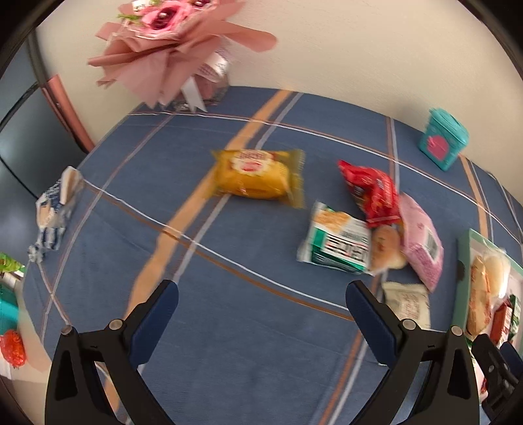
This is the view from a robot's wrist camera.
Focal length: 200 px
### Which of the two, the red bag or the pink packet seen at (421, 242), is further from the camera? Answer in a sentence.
In this photo, of the red bag and the pink packet seen at (421, 242), the more distant one is the red bag.

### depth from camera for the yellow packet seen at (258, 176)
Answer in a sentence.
The range from the camera to the yellow packet seen at (258, 176) is 19.7 cm.

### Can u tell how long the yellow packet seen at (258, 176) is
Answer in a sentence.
Based on the photo, the length of the yellow packet seen at (258, 176) is estimated at 9.8 cm.

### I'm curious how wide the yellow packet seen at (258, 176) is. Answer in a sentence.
From the image, the width of the yellow packet seen at (258, 176) is estimated at 5.4 cm.

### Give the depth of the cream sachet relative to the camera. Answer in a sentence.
In camera coordinates, the cream sachet has a depth of 14.1 cm.

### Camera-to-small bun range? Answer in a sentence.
The depth of the small bun is 15.8 cm.

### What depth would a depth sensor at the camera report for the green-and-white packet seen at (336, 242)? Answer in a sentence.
Relative to the camera, the green-and-white packet seen at (336, 242) sits at a depth of 17.1 cm.

